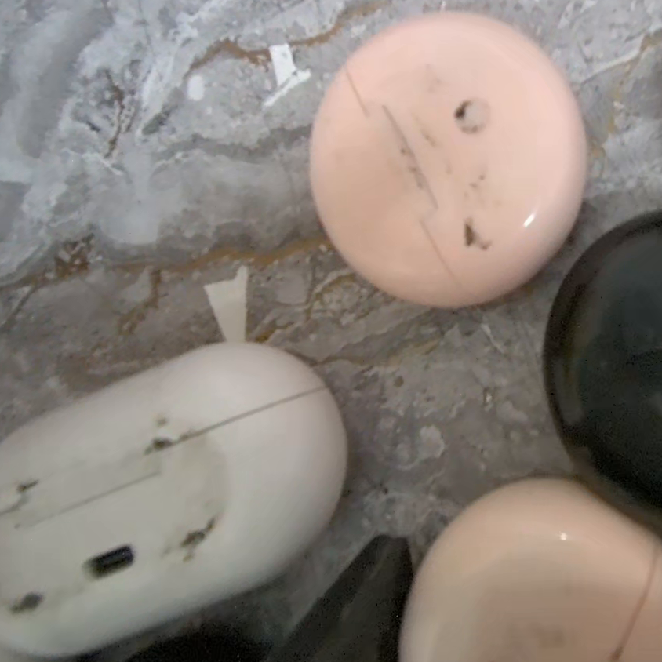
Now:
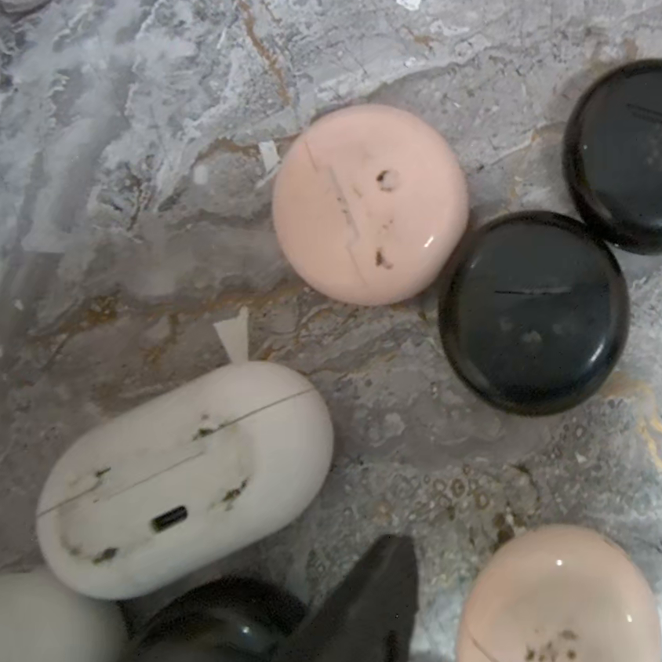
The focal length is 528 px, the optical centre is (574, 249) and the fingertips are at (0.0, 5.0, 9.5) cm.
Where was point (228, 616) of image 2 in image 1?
out of view
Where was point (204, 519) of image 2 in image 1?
[156, 568]
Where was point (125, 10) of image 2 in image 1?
out of view
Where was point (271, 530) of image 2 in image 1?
[249, 586]
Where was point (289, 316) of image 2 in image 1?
[299, 282]
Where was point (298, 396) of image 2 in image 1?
[297, 399]
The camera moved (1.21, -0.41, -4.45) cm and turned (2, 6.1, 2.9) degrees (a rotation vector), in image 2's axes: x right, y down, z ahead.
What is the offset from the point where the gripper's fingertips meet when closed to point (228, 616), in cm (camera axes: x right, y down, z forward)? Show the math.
Match in image 1: out of view, so can't triangulate
Estimated depth ~ 12.2 cm
Right of the camera ~ -8.0 cm
Down from the camera ~ 7.9 cm
Offset = (right, down, depth) - fingertips = (-8.0, 7.9, 12.2) - (0.0, 5.0, 9.5) = (-8.0, 2.9, 2.7) cm
Between the fingers? no
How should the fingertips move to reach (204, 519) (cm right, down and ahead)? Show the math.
Match in image 1: (156, 568)
Lens distortion: small
Without the rotation = (156, 568) rotated by (-2, -6.1, -2.9) degrees = (64, 652)
Parallax in x = 64 - 204 = -140 px
Pixels from centre = 64 - 574 = -510 px
Depth = (focal length * move right - pixels from centre * move ahead) / parallax = (528 * 1.21 - (-510) * (-4.45)) / (-140) = (638.88 - 2269.5) / (-140) = -1630.62 / (-140) = 11.6 cm
Right of the camera ~ -8.1 cm
Down from the camera ~ 5.5 cm
Offset = (right, down, depth) - fingertips = (-8.1, 5.5, 11.6) - (0.0, 5.0, 9.5) = (-8.1, 0.5, 2.1) cm
Between the fingers? no
